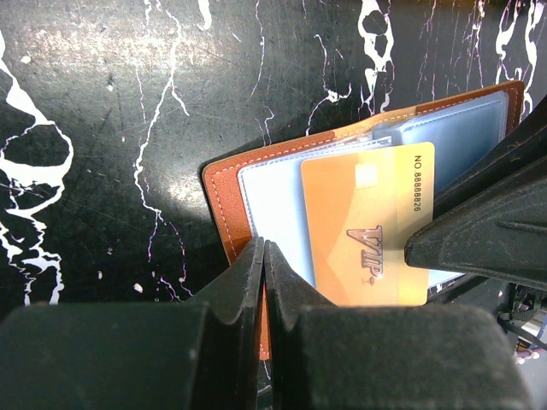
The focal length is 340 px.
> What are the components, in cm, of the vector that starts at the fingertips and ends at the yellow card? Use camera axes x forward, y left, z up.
-1.1, -4.4, 2.2
